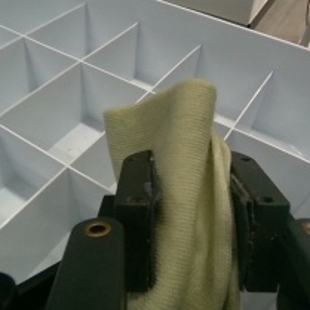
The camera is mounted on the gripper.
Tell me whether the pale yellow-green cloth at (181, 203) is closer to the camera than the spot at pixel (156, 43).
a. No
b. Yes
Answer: b.
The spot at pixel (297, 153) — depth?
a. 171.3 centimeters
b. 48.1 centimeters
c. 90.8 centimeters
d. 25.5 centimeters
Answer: d.
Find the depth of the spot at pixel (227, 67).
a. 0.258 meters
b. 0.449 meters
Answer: a.
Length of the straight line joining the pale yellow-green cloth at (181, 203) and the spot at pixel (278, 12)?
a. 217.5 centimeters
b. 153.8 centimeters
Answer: a.
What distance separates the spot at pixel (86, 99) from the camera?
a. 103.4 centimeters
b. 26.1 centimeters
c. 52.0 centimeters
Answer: b.
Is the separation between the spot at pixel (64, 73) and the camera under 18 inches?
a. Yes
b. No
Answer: a.
